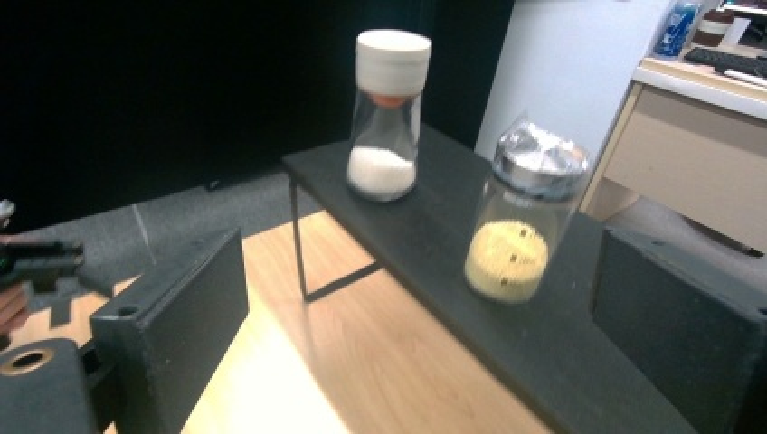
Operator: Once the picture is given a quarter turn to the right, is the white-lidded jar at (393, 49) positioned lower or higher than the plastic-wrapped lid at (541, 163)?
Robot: Higher.
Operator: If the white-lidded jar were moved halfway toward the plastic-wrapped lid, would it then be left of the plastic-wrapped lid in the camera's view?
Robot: Yes.
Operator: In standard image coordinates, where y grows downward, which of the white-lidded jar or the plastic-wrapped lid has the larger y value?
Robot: The plastic-wrapped lid.
